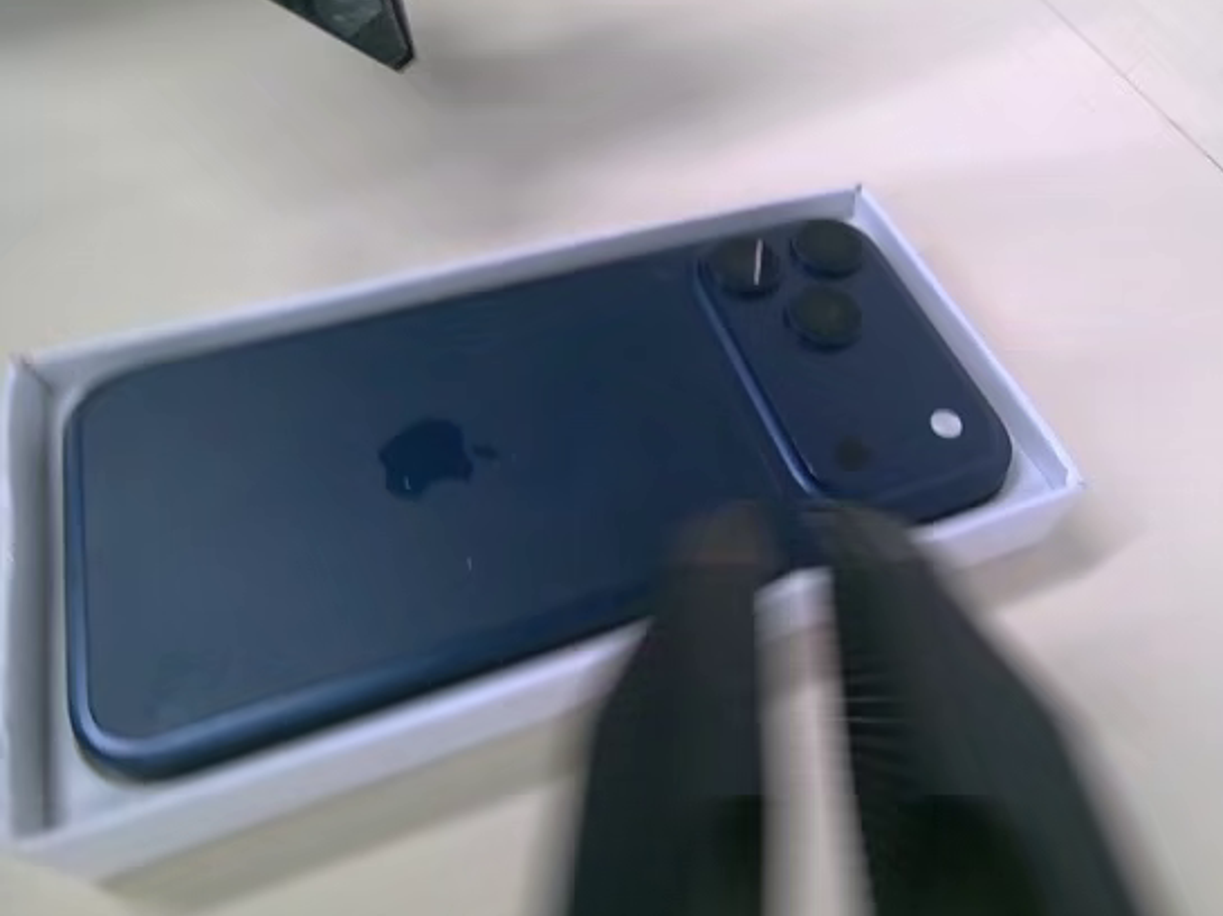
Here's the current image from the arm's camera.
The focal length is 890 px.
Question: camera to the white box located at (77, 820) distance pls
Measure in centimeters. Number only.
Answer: 11.7

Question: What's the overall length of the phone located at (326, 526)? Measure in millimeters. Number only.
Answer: 153

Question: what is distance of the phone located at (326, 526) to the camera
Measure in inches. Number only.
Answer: 5.3

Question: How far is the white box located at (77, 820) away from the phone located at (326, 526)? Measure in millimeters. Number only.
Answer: 49

